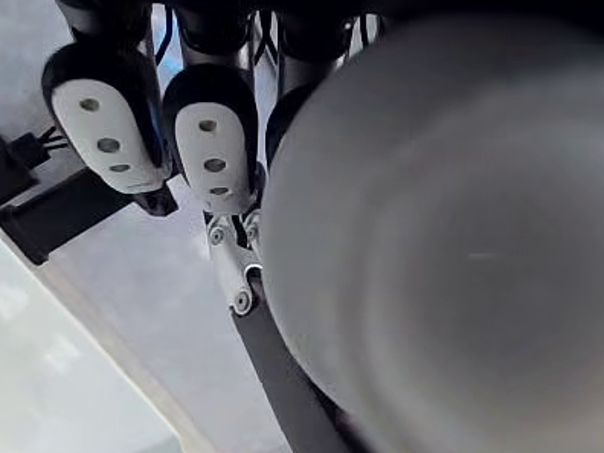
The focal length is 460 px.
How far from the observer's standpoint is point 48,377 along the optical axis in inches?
13.48

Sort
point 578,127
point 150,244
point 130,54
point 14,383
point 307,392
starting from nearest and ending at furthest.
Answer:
point 578,127, point 130,54, point 307,392, point 14,383, point 150,244

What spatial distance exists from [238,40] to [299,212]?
3.3cm

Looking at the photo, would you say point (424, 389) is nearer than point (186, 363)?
Yes

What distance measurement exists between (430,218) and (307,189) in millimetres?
19

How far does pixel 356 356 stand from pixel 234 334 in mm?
481

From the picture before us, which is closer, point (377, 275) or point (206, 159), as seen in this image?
point (377, 275)

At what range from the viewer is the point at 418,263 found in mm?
62

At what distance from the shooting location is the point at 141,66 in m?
0.085

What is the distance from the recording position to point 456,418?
0.063 meters

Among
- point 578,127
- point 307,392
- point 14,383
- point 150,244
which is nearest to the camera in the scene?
point 578,127

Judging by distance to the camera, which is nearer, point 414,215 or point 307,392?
point 414,215

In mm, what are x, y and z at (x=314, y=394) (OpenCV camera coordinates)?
(5, 59, 163)

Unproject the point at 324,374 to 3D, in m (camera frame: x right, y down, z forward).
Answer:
(0.004, 0.024, 0.075)

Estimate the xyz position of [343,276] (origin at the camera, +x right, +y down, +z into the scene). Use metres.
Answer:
(0.006, 0.007, 0.067)

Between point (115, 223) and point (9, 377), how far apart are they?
159mm

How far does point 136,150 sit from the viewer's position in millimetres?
100

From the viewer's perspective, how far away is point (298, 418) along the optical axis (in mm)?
178

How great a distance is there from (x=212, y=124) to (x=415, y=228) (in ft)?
0.152

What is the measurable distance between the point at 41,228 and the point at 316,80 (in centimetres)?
31.9

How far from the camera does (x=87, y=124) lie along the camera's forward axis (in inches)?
3.59

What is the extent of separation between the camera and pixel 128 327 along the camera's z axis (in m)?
0.473

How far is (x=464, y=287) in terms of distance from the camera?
0.061 m
